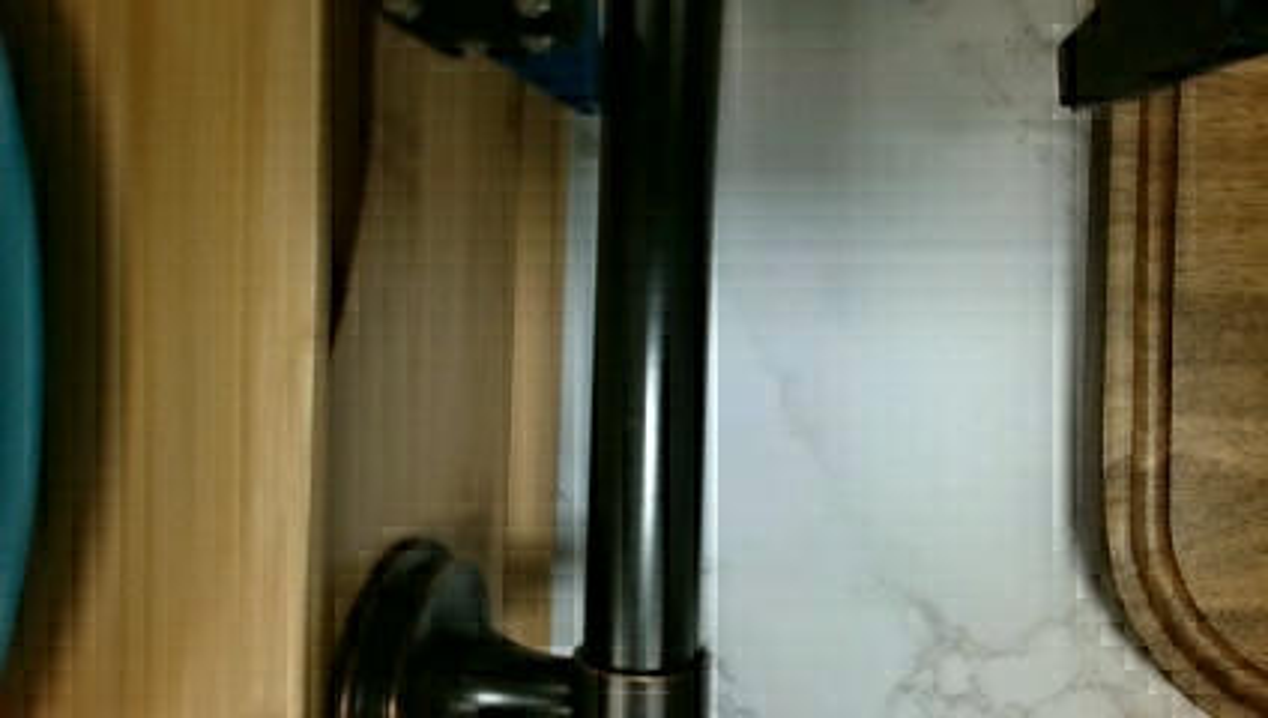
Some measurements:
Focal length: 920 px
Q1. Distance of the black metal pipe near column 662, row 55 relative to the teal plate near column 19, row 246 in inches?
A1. The distance separating the teal plate near column 19, row 246 and the black metal pipe near column 662, row 55 is roughly 3.9 in.

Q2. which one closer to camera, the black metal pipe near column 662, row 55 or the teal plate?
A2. Out of the black metal pipe near column 662, row 55 and the teal plate, closest to the camera is the teal plate.

